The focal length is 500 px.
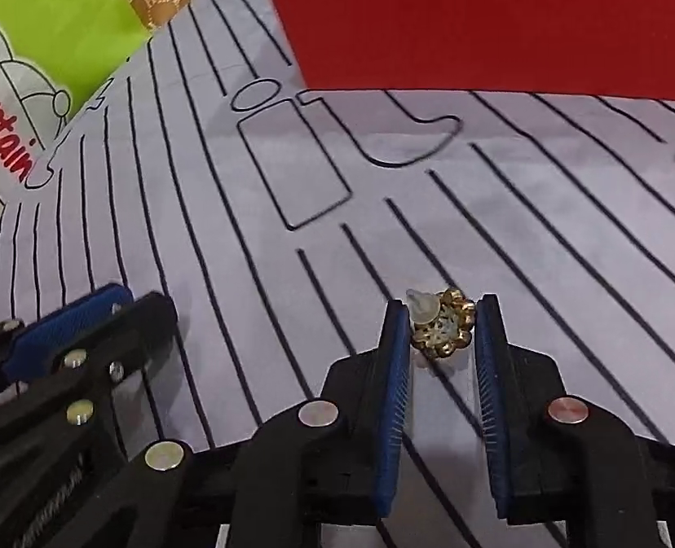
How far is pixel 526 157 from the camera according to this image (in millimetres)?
170

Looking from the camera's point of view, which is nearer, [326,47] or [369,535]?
[369,535]

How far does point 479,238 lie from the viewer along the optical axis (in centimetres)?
16.1

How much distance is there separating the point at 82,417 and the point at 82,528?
0.150 feet

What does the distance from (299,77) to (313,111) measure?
0.034 meters

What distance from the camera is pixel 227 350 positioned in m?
0.172

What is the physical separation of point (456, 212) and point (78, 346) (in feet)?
0.426

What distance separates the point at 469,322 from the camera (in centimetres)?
12.7

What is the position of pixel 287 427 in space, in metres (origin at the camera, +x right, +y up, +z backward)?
(-0.009, -0.025, -0.079)

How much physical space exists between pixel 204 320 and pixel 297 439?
4.47 inches

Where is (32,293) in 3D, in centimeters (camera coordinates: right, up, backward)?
(-15.6, -1.6, -22.4)

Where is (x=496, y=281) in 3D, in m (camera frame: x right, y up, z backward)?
(0.049, -0.003, -0.151)

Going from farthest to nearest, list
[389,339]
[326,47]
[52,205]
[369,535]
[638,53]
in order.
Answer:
[52,205] > [326,47] > [638,53] > [369,535] > [389,339]

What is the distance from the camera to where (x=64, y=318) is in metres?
0.155

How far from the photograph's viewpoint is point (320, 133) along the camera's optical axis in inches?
8.29

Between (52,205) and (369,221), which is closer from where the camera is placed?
(369,221)

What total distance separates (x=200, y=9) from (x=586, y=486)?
377 mm

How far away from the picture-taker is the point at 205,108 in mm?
251

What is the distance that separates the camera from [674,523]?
0.197ft

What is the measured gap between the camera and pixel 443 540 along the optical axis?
0.118m

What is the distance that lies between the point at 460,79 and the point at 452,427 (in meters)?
0.138

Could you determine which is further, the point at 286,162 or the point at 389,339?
the point at 286,162

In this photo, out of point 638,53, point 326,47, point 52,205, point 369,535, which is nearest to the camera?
point 369,535
